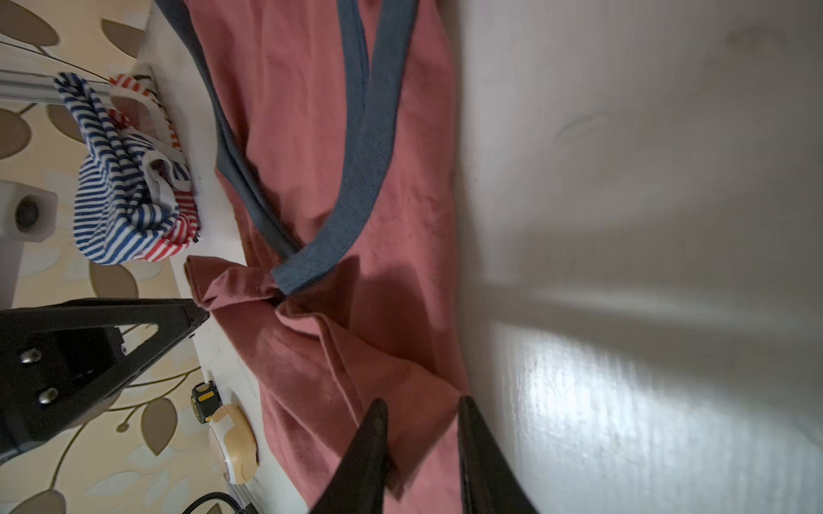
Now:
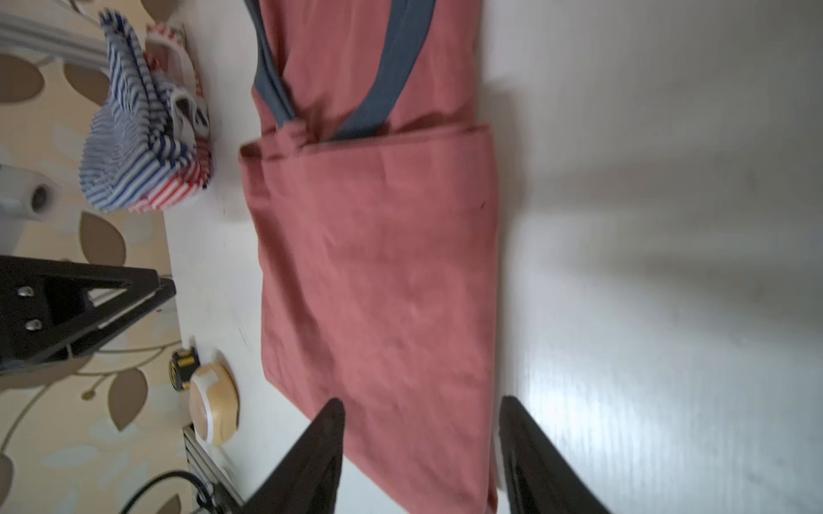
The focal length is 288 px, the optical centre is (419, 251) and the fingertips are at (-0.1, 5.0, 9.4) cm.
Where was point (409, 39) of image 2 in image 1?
[369, 163]
